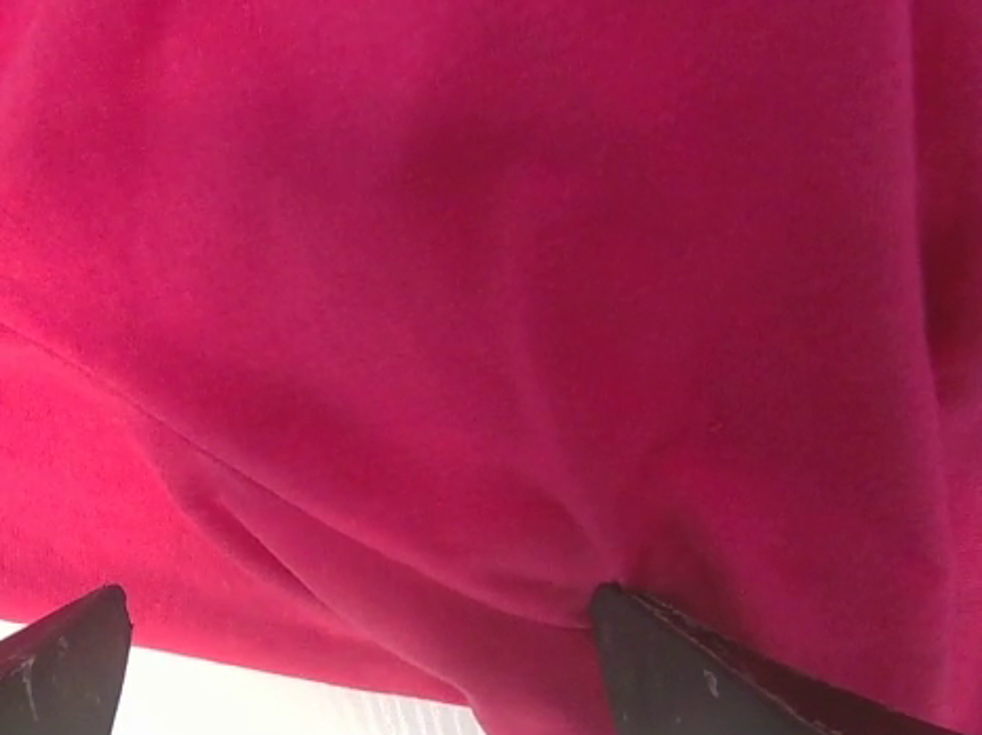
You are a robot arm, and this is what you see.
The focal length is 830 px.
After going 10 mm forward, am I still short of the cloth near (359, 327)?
yes
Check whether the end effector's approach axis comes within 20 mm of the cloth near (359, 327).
no
